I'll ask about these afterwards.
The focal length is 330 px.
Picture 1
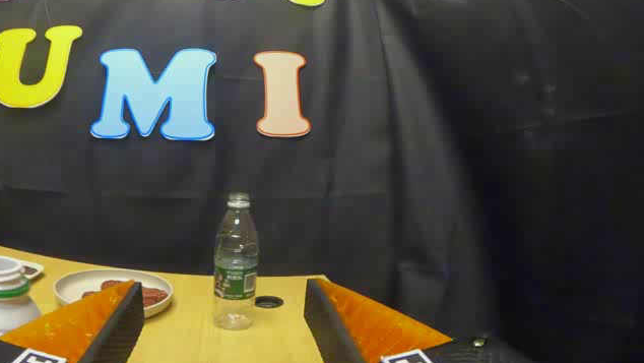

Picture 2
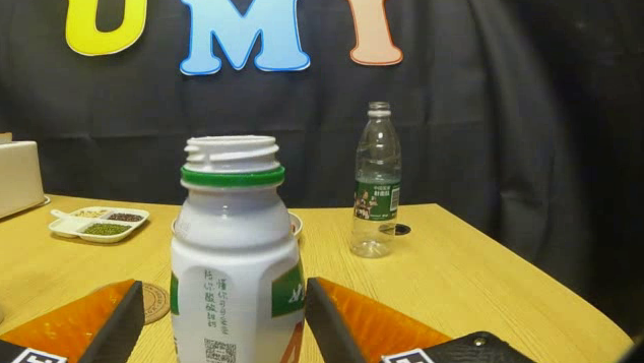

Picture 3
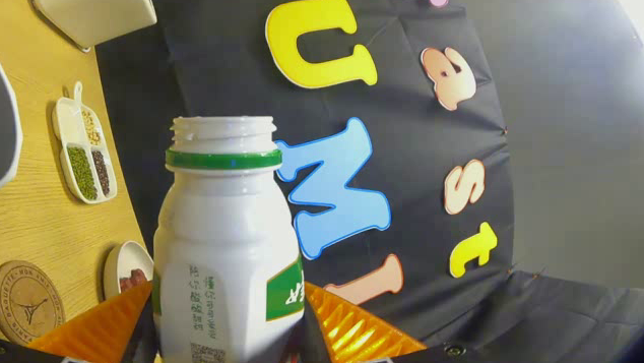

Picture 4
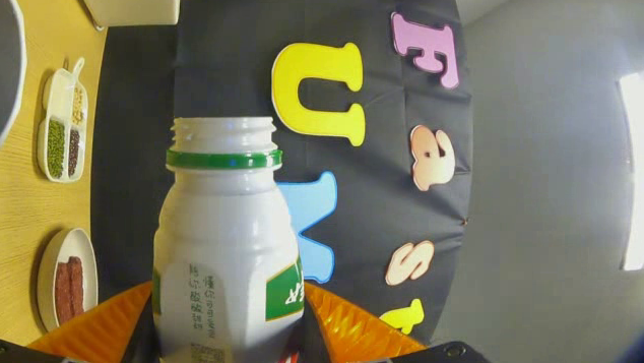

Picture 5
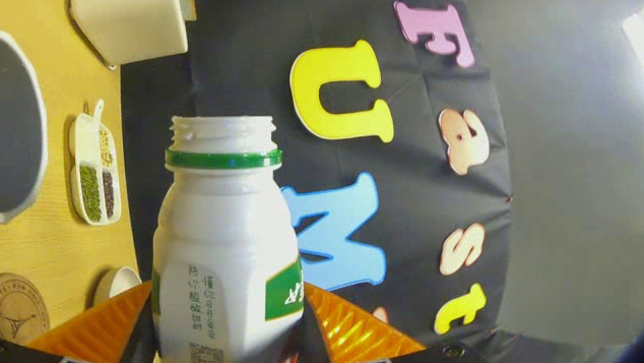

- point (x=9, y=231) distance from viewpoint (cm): 20.0
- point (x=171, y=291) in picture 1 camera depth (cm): 46.7
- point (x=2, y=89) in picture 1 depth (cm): 64.9
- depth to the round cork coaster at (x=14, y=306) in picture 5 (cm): 17.3
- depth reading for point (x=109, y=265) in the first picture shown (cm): 76.6
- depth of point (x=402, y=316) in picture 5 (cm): 97.5
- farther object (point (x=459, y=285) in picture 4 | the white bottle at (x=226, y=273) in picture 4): point (x=459, y=285) in picture 4
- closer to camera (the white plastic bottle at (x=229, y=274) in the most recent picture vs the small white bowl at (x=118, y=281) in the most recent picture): white plastic bottle
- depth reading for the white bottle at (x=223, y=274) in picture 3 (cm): 9.4
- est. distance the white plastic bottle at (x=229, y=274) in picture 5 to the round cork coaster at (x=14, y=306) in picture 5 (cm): 25.5
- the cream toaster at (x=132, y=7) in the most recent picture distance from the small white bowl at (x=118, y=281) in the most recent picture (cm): 52.0
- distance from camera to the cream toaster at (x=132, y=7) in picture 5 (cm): 42.6
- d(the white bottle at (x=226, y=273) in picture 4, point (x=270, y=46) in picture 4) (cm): 96.0
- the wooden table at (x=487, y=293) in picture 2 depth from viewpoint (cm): 31.9
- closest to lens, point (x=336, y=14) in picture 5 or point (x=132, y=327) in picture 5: point (x=132, y=327) in picture 5
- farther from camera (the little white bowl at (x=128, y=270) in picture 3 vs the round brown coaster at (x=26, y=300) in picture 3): little white bowl
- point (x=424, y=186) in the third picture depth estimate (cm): 103.2
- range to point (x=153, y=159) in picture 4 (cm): 74.7
